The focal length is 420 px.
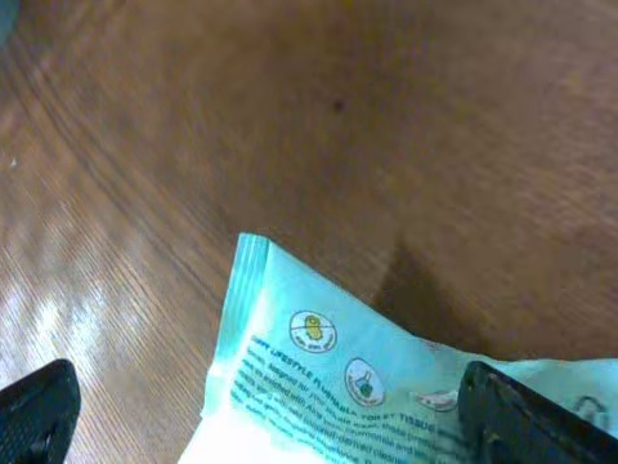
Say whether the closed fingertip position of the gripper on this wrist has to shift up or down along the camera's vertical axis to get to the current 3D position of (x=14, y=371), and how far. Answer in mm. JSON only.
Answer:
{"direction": "down", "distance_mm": 33}

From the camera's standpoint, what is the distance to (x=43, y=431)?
7.7 centimetres

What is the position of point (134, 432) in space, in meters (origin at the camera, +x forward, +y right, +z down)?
(0.161, -0.070, 0.081)

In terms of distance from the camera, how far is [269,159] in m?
0.171

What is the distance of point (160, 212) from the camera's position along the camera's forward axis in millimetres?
181

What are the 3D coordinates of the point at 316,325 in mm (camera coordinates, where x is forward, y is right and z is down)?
(116, 2, 26)

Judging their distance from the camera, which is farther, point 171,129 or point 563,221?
point 171,129

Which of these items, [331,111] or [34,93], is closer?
[331,111]

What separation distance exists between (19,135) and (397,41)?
208mm

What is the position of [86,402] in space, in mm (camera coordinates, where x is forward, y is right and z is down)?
(171, -96, 74)

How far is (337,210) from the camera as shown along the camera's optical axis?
0.158 metres

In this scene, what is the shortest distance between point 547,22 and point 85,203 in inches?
8.08

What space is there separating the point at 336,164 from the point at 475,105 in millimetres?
52

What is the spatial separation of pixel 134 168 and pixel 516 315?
0.166m

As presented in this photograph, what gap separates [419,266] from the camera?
14.5 cm

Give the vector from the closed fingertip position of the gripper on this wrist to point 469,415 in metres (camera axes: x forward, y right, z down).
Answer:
(0.000, 0.045, 0.006)

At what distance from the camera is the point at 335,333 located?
0.117 m

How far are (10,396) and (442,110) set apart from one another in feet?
0.494

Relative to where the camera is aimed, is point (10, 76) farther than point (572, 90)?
Yes

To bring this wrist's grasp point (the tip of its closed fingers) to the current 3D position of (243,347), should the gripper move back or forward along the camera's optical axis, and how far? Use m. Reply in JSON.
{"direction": "forward", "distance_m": 0.018}

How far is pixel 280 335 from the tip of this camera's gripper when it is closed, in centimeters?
1.8

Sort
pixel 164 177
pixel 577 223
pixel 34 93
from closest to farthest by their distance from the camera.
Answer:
1. pixel 577 223
2. pixel 164 177
3. pixel 34 93

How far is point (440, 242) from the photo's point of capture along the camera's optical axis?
145 millimetres

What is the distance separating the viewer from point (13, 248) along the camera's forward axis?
20.5cm

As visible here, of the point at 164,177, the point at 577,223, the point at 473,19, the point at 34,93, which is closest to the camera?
the point at 577,223

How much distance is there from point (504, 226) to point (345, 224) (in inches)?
2.02

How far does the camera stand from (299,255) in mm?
158
